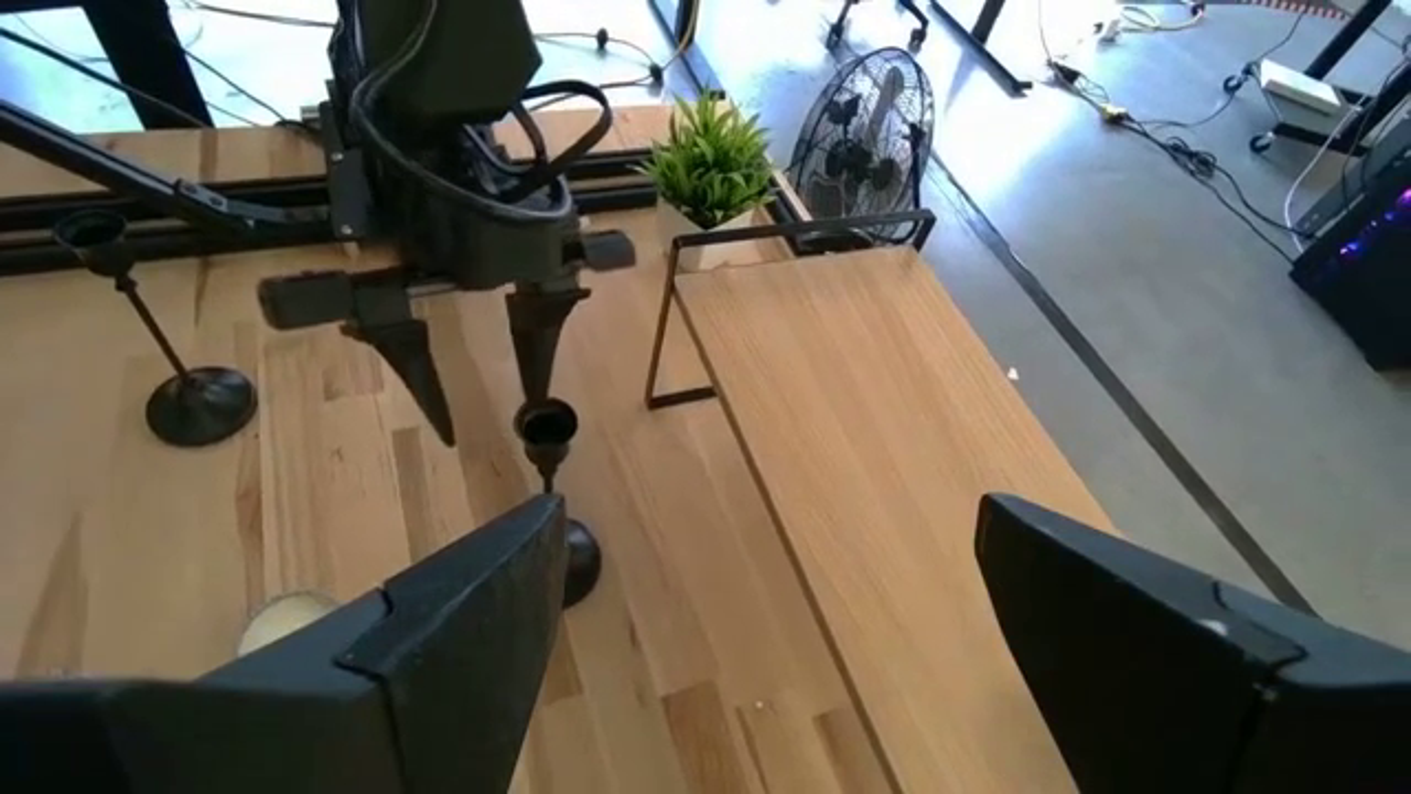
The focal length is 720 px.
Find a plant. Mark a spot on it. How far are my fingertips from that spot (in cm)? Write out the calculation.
Where the fingertips would meet: pixel (788, 518), depth ≈ 10.9 cm
Plant: pixel (708, 168), depth ≈ 60.7 cm
Forward = object depth - fingertip depth = 60.7 - 10.9 = 49.8 cm
Right of the fingertips ≈ -1.9 cm
Down from the fingertips ≈ -21.3 cm
Total distance = √(forward² + right² + down²) = √(49.8² + (-1.9)² + (-21.3)²) = 54.2 cm
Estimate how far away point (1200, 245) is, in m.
2.50
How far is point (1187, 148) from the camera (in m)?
2.88
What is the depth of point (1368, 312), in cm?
225.1
